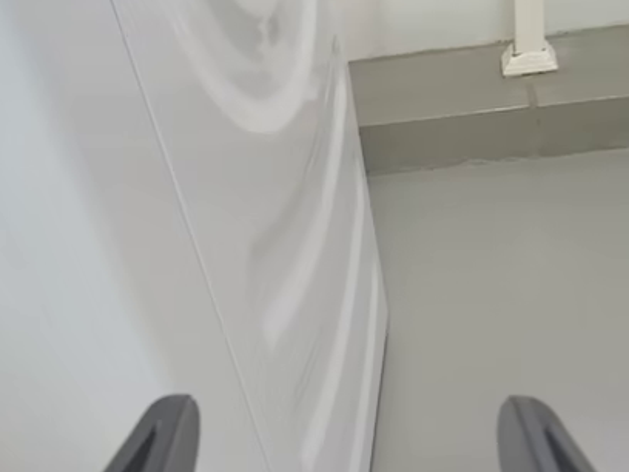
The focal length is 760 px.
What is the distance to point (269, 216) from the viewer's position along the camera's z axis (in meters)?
0.393

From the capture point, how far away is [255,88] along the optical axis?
1.281 feet

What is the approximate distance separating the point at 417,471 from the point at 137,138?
1.545 feet

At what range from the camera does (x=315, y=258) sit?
487 mm

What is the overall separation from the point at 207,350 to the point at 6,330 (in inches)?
2.93

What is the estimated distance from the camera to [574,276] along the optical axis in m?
0.844

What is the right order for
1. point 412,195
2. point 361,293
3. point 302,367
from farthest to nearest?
1. point 412,195
2. point 361,293
3. point 302,367

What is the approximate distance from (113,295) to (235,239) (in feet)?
0.342

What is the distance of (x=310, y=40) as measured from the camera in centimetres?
52.4

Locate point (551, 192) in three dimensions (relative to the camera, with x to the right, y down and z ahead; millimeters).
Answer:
(313, -56, 1018)

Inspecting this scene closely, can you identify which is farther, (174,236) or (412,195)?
(412,195)

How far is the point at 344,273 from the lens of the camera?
58.2cm

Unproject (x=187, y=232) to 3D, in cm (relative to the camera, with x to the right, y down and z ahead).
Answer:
(-4.8, -0.1, 28.9)

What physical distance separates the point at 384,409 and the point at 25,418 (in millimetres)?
481

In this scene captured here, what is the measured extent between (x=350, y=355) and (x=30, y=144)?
1.311 ft

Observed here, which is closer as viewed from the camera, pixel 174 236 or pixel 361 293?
pixel 174 236

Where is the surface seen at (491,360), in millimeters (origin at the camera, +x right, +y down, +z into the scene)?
(177, 125, 748)

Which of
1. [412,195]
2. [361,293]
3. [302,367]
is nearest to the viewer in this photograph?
[302,367]

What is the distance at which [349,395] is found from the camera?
55.7 centimetres

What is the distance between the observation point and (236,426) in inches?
12.46

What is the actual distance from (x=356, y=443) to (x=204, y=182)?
341mm

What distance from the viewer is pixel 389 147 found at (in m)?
1.138

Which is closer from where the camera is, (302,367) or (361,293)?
(302,367)
